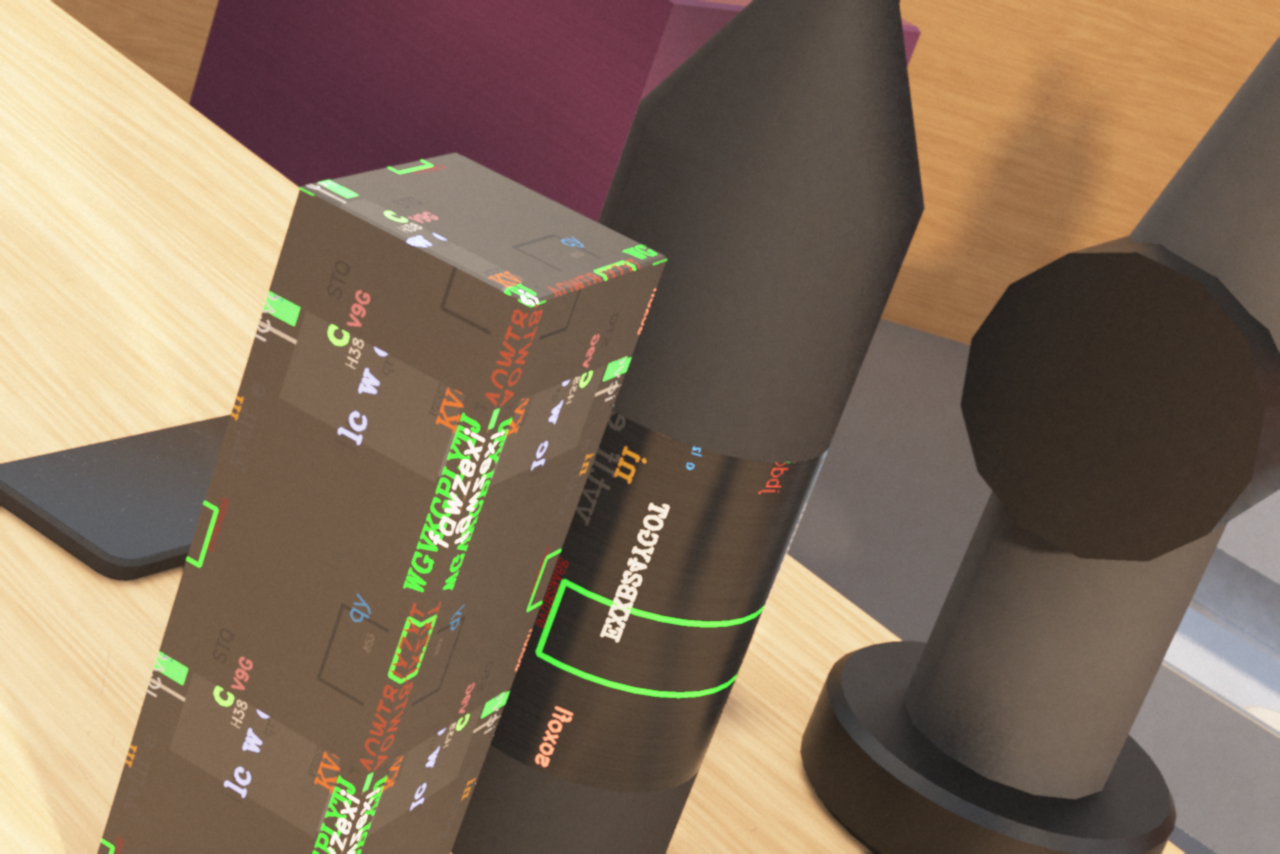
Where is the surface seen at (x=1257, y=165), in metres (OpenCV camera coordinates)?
(0.192, -0.081, 0.805)

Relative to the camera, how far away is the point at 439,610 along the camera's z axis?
65.4 cm

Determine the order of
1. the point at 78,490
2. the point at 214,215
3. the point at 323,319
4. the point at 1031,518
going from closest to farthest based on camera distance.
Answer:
the point at 323,319
the point at 1031,518
the point at 78,490
the point at 214,215

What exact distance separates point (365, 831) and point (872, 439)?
336.4 centimetres

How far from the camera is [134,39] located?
428.4 centimetres

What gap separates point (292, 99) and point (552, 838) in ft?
5.99

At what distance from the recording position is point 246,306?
1.14m

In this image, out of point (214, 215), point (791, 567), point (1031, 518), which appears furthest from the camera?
point (214, 215)

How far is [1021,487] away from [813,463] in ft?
0.36

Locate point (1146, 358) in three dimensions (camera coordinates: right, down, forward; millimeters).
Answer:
(159, -22, 813)

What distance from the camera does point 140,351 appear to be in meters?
1.06

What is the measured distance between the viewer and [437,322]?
62.7 cm

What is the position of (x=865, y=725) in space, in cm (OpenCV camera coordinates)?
(7.8, 10.3, 88.9)

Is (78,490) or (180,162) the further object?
(180,162)

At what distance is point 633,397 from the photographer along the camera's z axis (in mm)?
735

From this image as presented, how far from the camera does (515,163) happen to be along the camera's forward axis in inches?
91.05

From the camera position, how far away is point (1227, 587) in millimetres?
2511

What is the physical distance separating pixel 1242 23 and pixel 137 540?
3.81m

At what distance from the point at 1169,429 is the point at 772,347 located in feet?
0.52

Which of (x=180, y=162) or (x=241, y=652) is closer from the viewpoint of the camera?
(x=241, y=652)

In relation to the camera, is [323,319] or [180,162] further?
[180,162]

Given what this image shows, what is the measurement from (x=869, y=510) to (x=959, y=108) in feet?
3.27

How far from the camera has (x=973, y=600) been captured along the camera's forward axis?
34.73 inches
